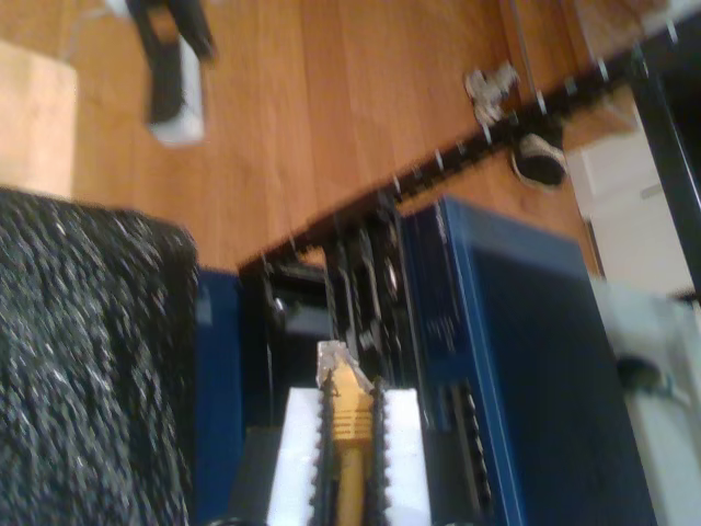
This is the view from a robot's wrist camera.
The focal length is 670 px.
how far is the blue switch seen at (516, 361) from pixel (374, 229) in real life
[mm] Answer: 148 millimeters
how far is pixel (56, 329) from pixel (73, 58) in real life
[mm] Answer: 1289 millimeters
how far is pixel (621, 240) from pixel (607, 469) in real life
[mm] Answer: 2536 millimeters
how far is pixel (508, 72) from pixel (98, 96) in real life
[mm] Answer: 1715 millimeters
